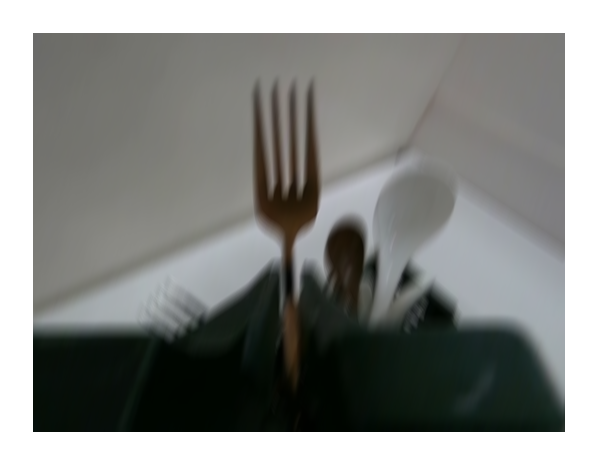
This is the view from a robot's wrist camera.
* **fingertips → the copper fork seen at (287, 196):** 0.035 m
